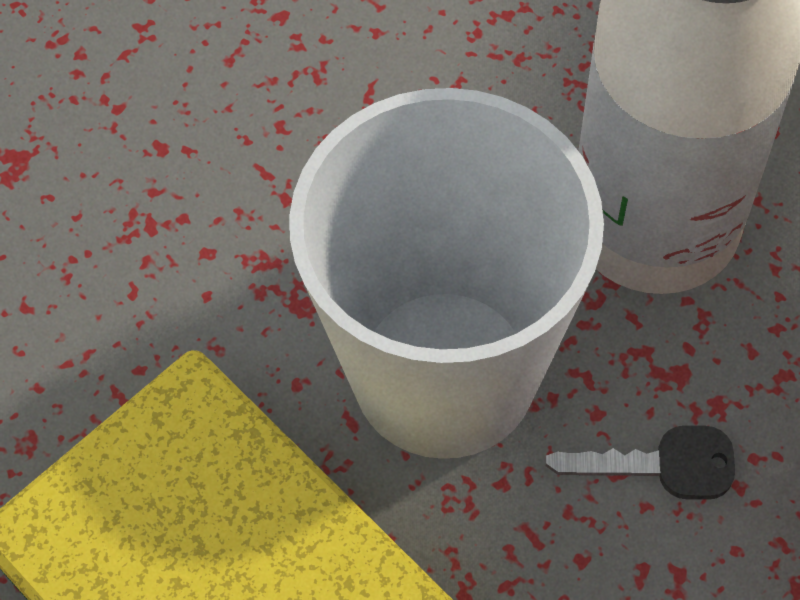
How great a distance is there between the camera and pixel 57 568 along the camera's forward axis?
38.4cm

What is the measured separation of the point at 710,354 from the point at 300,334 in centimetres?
10.5

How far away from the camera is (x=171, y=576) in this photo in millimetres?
383

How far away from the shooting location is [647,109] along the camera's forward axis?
37.1 centimetres

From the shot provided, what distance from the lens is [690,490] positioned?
0.41 m

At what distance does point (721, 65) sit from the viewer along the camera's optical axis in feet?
1.17

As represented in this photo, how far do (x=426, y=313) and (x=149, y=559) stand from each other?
99mm

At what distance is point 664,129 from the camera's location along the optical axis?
1.227 feet

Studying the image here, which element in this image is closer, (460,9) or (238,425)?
(238,425)

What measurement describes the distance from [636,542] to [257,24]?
0.18m

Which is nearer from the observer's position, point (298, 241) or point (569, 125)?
point (298, 241)

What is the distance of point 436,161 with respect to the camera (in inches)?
15.49

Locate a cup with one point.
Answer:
[446,260]

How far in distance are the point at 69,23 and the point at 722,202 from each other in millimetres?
197

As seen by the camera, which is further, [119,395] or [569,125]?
[569,125]

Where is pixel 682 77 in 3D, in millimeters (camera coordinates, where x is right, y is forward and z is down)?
(60, 359, -47)

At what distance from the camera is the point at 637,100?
14.59 inches

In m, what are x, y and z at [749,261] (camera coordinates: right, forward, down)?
(0.092, 0.446, -0.010)
